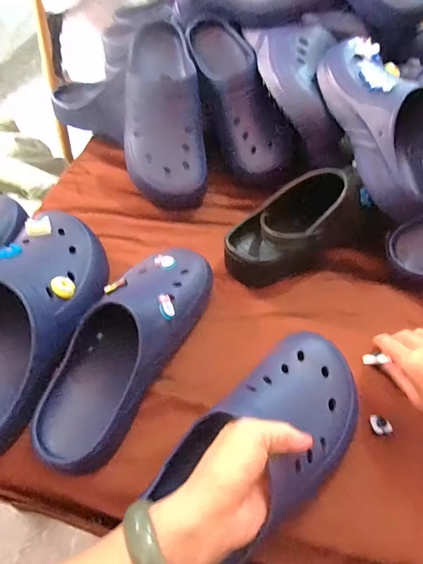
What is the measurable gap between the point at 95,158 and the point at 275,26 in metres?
0.345

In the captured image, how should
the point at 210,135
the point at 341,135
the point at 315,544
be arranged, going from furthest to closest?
the point at 210,135 → the point at 341,135 → the point at 315,544

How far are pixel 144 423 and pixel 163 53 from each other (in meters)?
0.537

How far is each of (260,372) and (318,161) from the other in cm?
32.6

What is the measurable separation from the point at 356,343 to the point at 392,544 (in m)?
0.187

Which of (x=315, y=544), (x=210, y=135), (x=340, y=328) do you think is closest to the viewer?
(x=315, y=544)

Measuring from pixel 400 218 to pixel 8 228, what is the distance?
477 mm

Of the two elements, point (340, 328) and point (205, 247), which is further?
point (205, 247)

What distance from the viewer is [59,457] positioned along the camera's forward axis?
0.354 meters

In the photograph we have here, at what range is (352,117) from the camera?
1.587 ft

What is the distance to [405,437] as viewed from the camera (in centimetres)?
39.6

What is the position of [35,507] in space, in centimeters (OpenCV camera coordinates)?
(-16.2, 20.8, 36.8)

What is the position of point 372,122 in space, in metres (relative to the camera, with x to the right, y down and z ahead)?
(0.191, -0.188, 0.472)

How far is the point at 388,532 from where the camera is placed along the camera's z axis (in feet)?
1.138

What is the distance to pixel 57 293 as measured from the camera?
16.54 inches

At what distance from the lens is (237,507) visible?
0.267 meters

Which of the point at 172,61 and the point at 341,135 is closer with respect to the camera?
the point at 341,135

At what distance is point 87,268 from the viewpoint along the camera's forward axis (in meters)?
0.471

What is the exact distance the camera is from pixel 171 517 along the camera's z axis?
0.260m

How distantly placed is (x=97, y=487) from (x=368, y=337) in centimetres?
31.9

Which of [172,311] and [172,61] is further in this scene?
[172,61]

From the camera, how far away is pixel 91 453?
351mm

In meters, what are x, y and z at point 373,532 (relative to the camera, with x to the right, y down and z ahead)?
(0.141, 0.218, 0.347)
